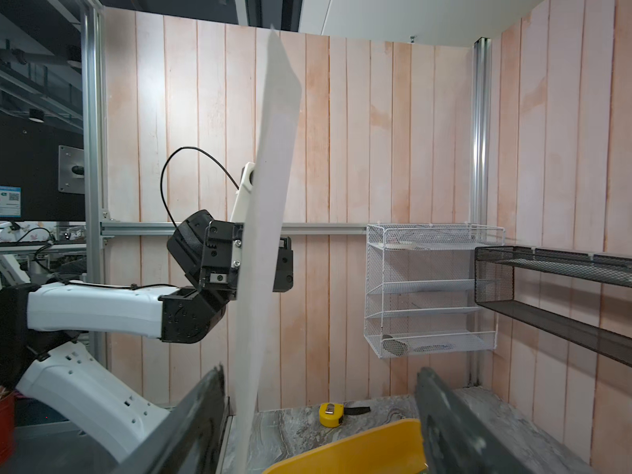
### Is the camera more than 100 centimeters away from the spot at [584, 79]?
no

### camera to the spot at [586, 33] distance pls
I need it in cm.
about 53.2 centimeters

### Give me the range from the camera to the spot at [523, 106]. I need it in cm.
about 66.4 centimeters

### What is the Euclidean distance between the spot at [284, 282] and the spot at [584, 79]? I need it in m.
about 0.737 meters

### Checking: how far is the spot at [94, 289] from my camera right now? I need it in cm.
about 37.2 centimeters

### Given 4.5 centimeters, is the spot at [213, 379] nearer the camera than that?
no

